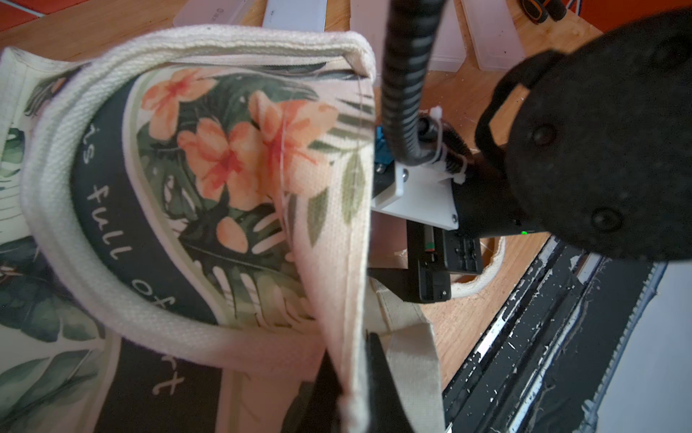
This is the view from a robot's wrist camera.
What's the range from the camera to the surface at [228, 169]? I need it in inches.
4in.
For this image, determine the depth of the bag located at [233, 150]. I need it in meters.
0.10m.
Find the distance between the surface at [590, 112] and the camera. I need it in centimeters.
8cm.
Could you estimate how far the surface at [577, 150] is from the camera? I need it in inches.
3in.
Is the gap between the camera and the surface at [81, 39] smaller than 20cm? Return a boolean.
False
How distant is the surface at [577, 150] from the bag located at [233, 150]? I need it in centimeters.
13cm.
